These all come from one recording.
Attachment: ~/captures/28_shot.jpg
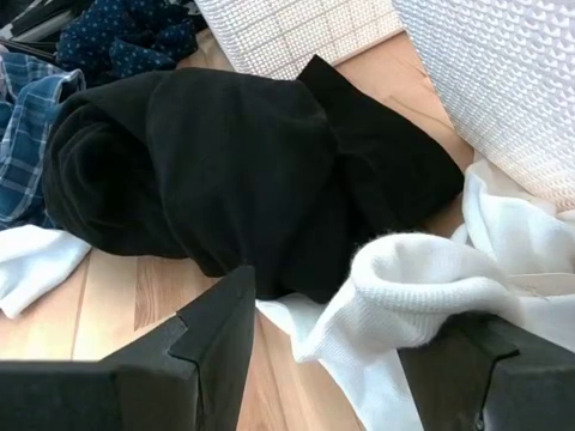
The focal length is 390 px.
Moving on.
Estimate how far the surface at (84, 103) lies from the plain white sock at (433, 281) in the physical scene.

I'd say 10.0 inches.

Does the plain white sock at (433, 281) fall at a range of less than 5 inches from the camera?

Yes

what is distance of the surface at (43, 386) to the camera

1.3 inches or so.

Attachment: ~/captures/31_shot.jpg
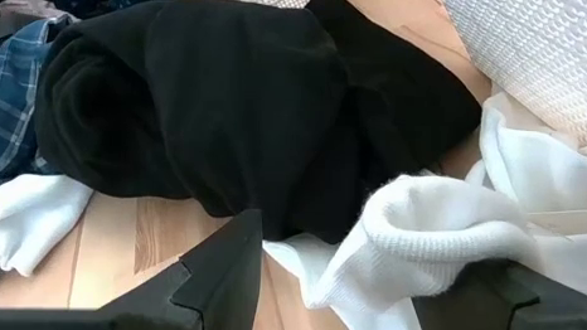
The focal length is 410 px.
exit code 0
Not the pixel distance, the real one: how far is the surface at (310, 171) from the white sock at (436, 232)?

They're about 4.4 inches apart.

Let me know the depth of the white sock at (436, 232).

2.9 inches, roughly.

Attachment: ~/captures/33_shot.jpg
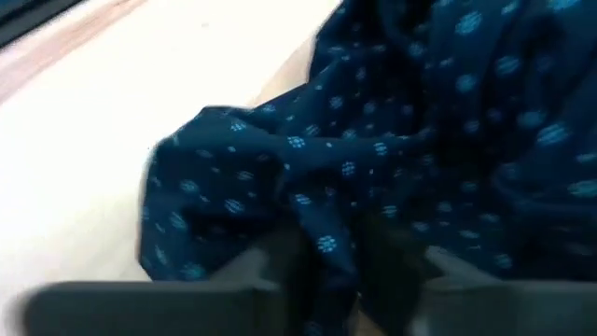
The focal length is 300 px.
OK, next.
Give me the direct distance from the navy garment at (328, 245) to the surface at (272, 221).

About 0.8 inches.

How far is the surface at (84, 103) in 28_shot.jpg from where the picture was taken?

Roughly 9.9 inches.

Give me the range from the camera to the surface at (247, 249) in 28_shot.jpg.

I'd estimate 7.3 inches.

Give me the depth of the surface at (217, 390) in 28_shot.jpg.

The surface at (217, 390) in 28_shot.jpg sits about 2.7 inches away.

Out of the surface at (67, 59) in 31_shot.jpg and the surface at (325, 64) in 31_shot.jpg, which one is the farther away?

The surface at (67, 59) in 31_shot.jpg lies farther out.

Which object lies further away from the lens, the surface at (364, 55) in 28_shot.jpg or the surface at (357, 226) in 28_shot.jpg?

That's the surface at (364, 55) in 28_shot.jpg.

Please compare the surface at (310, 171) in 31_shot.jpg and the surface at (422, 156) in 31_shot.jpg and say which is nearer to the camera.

Going with the surface at (310, 171) in 31_shot.jpg.

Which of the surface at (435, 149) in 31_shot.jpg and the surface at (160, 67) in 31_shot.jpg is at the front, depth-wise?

That's the surface at (160, 67) in 31_shot.jpg.

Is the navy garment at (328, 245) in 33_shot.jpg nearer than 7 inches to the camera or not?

Yes

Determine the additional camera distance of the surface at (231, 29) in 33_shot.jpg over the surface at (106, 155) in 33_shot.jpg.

1.6 inches, approximately.

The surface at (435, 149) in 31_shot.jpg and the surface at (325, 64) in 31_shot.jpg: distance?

Straight line: 3.6 inches.

